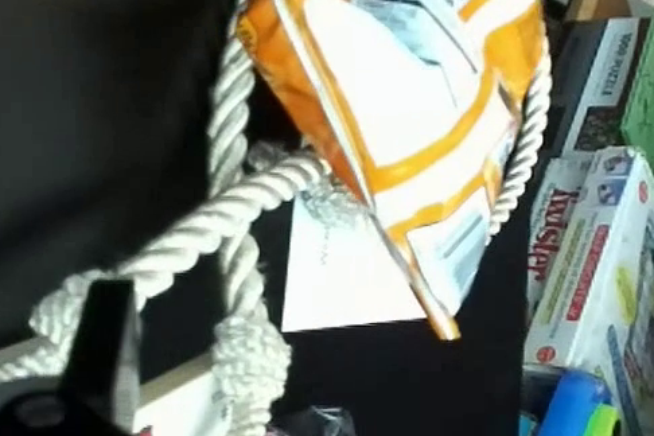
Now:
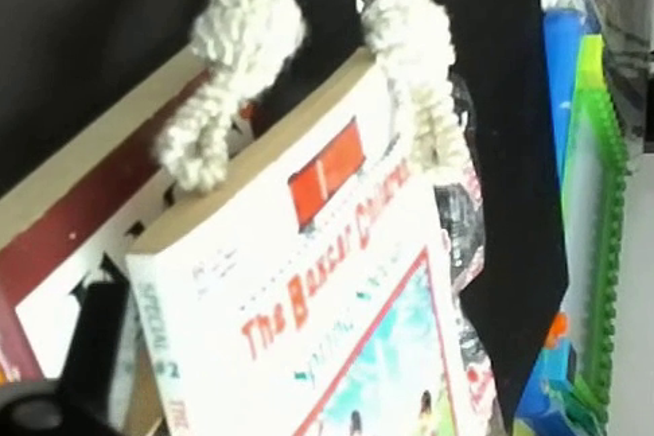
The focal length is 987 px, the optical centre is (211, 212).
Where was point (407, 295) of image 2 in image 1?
out of view
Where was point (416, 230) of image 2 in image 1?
out of view
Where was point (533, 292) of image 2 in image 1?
out of view
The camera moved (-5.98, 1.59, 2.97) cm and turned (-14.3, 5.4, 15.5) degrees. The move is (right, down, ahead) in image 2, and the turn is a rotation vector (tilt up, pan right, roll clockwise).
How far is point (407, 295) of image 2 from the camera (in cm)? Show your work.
Same point in image 1: out of view, so can't triangulate
Estimated depth ≈ 25.9 cm
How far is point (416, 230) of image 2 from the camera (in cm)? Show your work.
Same point in image 1: out of view, so can't triangulate
Estimated depth ≈ 26.4 cm
